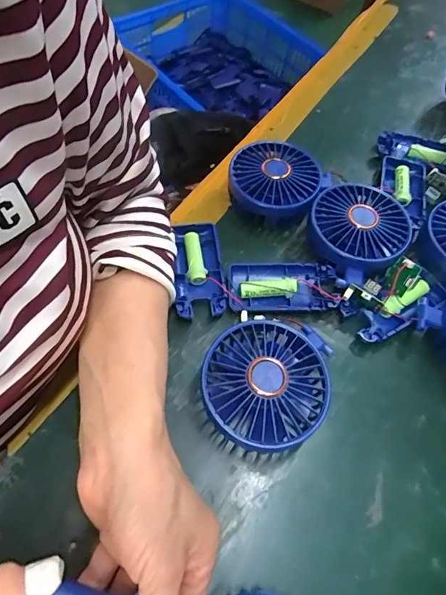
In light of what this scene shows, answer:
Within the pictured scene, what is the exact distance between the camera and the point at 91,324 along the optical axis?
27.5cm

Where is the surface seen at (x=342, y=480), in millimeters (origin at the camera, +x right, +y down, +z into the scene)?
(83, 125, 299)

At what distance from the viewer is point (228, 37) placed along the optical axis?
139.1 cm

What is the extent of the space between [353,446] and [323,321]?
0.335 feet

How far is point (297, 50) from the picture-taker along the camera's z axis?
1.225 m

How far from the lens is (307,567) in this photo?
272mm

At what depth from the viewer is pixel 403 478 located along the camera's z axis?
301mm

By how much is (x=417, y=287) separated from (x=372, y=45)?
0.446 metres

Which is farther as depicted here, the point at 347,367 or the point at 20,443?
the point at 347,367

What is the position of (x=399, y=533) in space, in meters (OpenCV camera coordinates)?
(0.115, 0.153, 0.286)

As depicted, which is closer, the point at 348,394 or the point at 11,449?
the point at 11,449

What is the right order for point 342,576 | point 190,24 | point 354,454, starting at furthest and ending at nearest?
point 190,24, point 354,454, point 342,576

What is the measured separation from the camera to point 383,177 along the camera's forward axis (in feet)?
1.454

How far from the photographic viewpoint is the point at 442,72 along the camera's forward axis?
56.9 cm

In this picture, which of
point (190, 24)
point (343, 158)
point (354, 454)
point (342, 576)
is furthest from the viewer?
point (190, 24)

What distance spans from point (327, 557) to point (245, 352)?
0.135m

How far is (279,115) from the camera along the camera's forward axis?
485mm

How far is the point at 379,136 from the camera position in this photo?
46.1cm

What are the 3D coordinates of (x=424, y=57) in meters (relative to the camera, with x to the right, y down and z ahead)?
(0.286, -0.341, 0.560)

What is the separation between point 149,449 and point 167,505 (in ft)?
0.090

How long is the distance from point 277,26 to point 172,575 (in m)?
1.462

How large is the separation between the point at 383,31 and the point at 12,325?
0.660 meters

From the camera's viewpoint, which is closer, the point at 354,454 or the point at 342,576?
the point at 342,576
